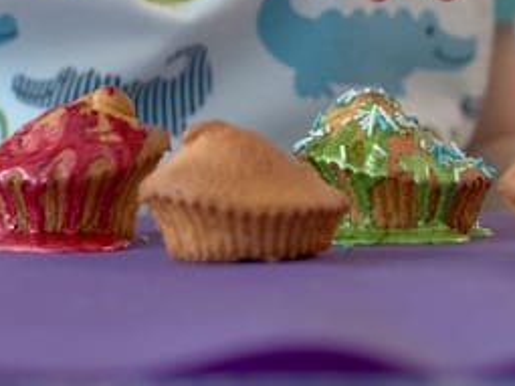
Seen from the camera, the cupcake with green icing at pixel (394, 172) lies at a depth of 91 cm.
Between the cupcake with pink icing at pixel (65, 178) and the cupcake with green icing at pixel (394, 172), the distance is 11 cm.
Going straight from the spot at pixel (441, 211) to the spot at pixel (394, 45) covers 35 cm.
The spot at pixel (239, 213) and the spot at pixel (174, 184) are 3 cm apart.
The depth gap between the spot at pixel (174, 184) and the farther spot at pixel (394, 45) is 42 cm.
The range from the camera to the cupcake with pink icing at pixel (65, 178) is 88 cm.
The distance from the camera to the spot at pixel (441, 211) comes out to 91 cm.
